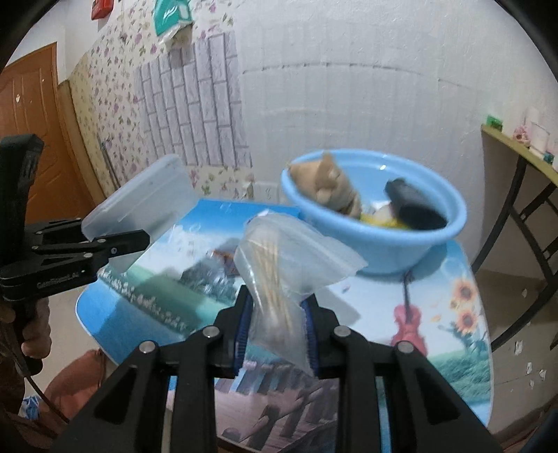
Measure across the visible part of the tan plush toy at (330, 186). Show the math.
Physical size ≈ 4.0 cm
Edge pixels: (311, 200), (346, 176)
Size in the image = √((346 − 311)² + (200 − 176)²) = 42 px
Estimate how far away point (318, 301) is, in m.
0.221
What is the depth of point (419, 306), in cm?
19.6
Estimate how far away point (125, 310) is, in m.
0.221
